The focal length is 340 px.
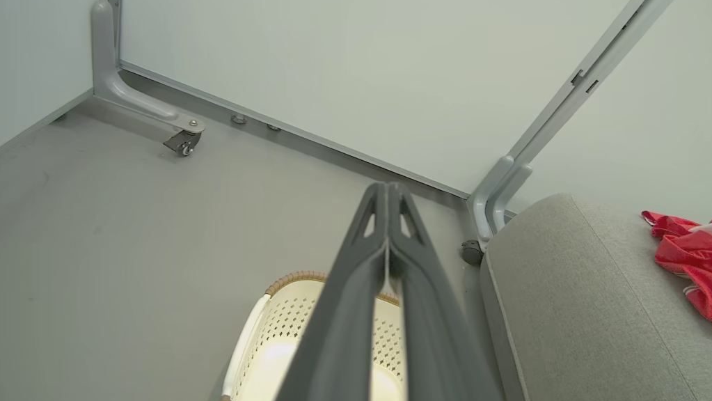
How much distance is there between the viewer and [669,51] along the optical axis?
67.4cm

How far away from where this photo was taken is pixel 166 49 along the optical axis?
0.741m

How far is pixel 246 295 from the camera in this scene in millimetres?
603

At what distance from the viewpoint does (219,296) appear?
23.02 inches

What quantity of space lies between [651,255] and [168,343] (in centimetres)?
74.3

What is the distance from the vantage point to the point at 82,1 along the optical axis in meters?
0.531

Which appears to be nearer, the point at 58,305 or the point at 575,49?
the point at 58,305

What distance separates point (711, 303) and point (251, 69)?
0.896m

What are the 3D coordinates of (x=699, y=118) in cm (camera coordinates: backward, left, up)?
(-77.1, -87.5, 20.5)

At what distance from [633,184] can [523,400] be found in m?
0.752

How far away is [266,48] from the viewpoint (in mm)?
729

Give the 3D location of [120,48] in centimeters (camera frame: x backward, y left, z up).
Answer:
(-74.2, 52.0, 33.6)

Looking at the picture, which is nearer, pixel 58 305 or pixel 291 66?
pixel 58 305

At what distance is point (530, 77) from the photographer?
740 mm

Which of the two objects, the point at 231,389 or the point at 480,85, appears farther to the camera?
the point at 480,85

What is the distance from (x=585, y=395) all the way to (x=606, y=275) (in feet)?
0.557

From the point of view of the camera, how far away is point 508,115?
2.637 feet

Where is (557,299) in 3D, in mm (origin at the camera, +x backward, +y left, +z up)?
(-530, -321, -157)

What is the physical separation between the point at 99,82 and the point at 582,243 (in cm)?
92.4

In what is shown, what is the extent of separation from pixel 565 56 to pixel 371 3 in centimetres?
44.5

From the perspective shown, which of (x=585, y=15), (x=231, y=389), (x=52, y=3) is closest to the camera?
(x=231, y=389)

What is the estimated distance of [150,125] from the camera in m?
0.777

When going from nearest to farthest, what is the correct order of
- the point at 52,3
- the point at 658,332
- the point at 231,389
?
the point at 231,389 → the point at 658,332 → the point at 52,3
